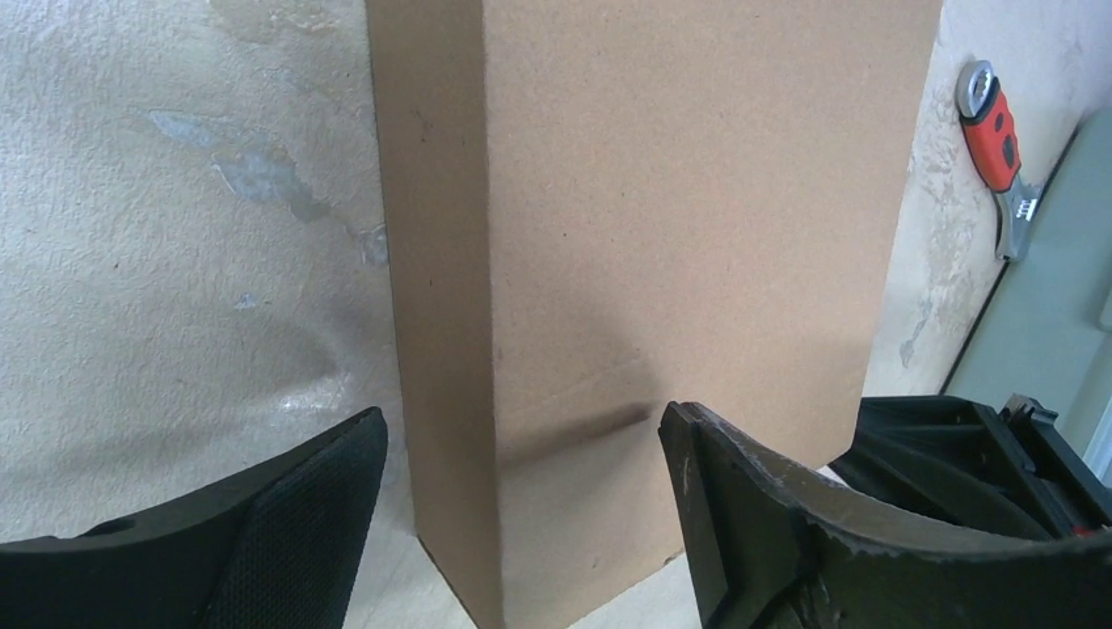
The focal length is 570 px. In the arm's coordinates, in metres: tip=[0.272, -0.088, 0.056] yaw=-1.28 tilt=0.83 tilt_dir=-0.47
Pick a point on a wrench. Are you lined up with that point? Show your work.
Wrench: at (986, 118)
Where the gripper would land, going straight down: (534, 411)
Gap right in the picture ≈ 0.389 m
Gap up in the picture ≈ 0.094 m
Picture right, in the arm's axes = (cos(yaw), sin(yaw)) = (cos(-1.28), sin(-1.28)) = (0.287, -0.958)
Picture up, in the arm's axes = (-sin(yaw), cos(yaw)) = (0.958, 0.287)
Move = gap right · picture right + gap up · picture up = 0.389 · (0.287, -0.958) + 0.094 · (0.958, 0.287) = (0.202, -0.346) m
Target = tip + move = (0.272, -0.088) + (0.202, -0.346) = (0.474, -0.434) m
Distance to move = √(0.202² + (-0.346)²) = 0.401 m
Lined up (within 0.02 m)? 0.401 ≥ 0.02, so no
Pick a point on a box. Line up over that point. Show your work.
Box: at (647, 150)
Where the gripper would land, going straight down: (534, 411)
Gap right in the picture ≈ 0.019 m
Gap up in the picture ≈ 0.066 m
Picture right, in the arm's axes = (cos(yaw), sin(yaw)) = (cos(-1.28), sin(-1.28)) = (0.287, -0.958)
Picture up, in the arm's axes = (-sin(yaw), cos(yaw)) = (0.958, 0.287)
Move = gap right · picture right + gap up · picture up = 0.019 · (0.287, -0.958) + 0.066 · (0.958, 0.287) = (0.069, 0.001) m
Target = tip + move = (0.272, -0.088) + (0.069, 0.001) = (0.341, -0.087) m
Distance to move = √(0.069² + 0.001²) = 0.069 m
Lined up already (within 0.02 m)? 0.069 ≥ 0.02, so no
